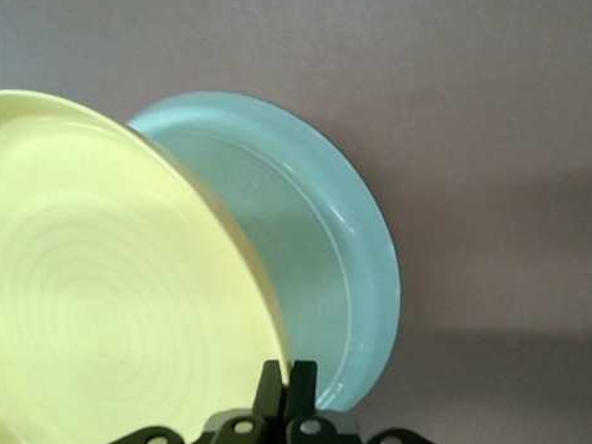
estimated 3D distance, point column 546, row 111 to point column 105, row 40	8.0 inches
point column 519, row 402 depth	8.0 inches
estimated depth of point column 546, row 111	6.8 inches
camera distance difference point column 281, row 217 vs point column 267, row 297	2.8 inches
